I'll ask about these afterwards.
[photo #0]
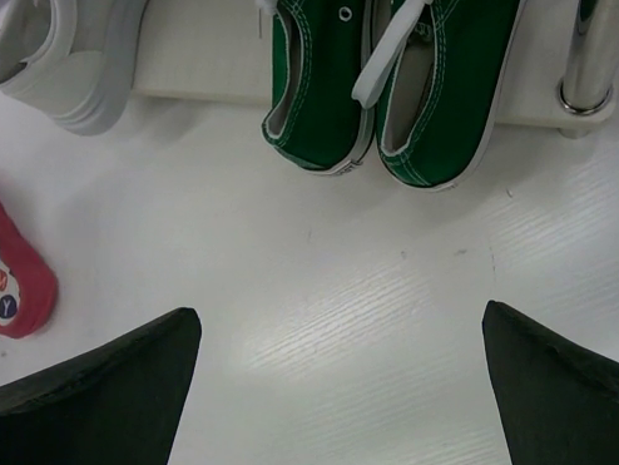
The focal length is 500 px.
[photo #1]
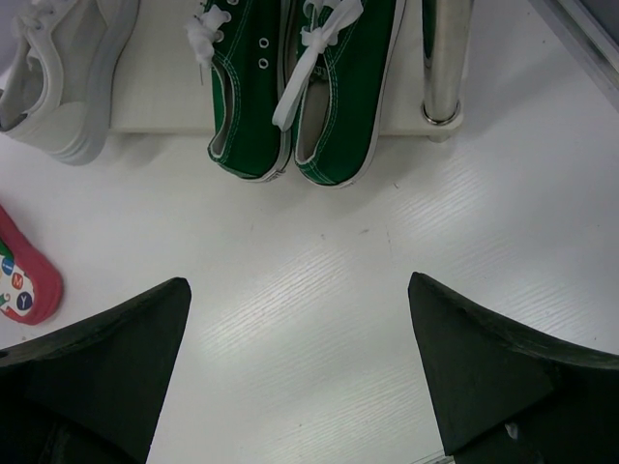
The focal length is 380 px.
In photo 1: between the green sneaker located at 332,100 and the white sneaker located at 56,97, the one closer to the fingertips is the green sneaker.
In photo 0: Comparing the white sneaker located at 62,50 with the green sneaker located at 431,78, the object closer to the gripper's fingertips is the green sneaker.
